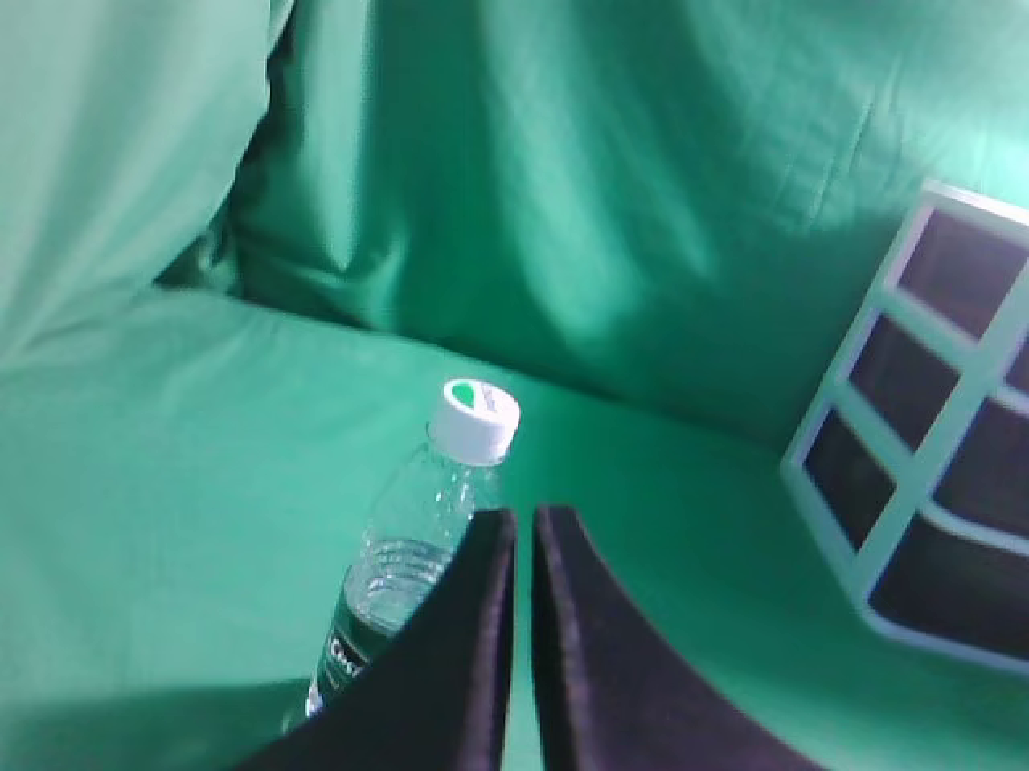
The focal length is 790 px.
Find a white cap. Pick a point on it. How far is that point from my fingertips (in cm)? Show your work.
Where the fingertips would meet: pixel (529, 567), depth ≈ 12.0 cm
White cap: pixel (473, 426), depth ≈ 27.6 cm
Forward = object depth - fingertip depth = 27.6 - 12.0 = 15.6 cm
Right of the fingertips ≈ -1.6 cm
Down from the fingertips ≈ -0.8 cm
Straight-line distance = √(forward² + right² + down²) = √(15.6² + (-1.6)² + (-0.8)²) = 15.7 cm
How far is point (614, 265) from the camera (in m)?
0.706
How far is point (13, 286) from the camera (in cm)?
51.5
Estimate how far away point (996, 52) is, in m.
0.617
